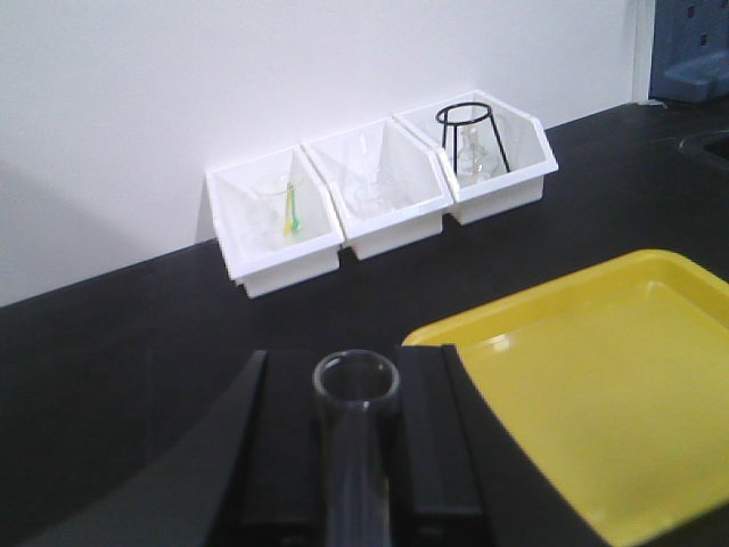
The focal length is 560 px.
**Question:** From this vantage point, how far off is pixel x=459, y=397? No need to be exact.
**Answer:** 0.10 m

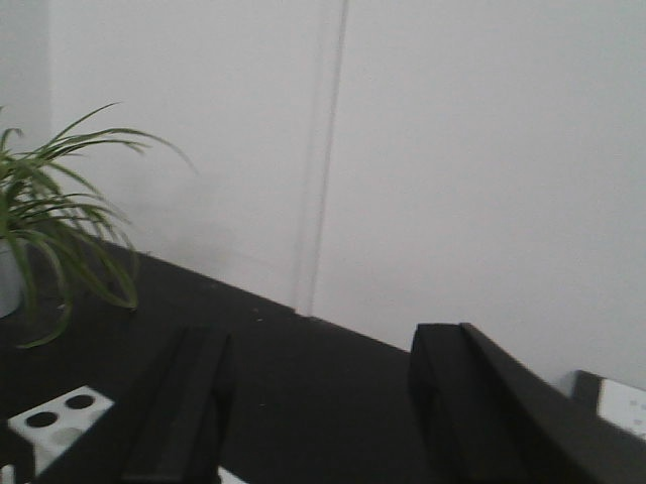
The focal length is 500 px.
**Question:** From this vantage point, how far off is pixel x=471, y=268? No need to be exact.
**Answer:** 0.73 m

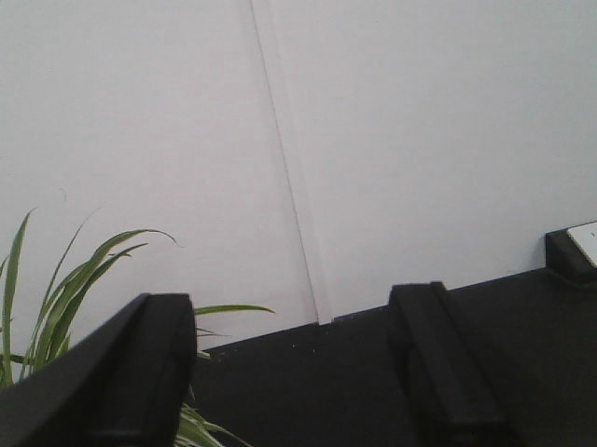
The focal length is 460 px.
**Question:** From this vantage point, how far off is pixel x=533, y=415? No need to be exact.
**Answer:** 0.07 m

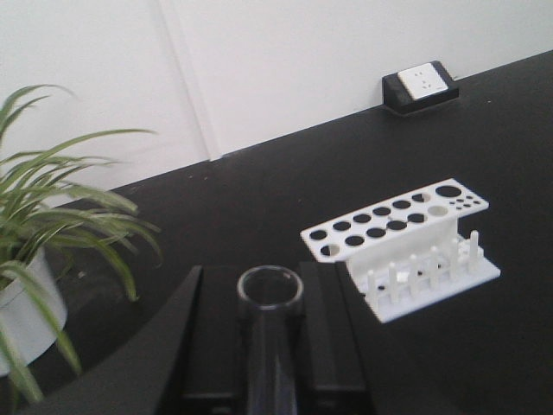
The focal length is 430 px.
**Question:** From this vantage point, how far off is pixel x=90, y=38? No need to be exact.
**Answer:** 0.79 m

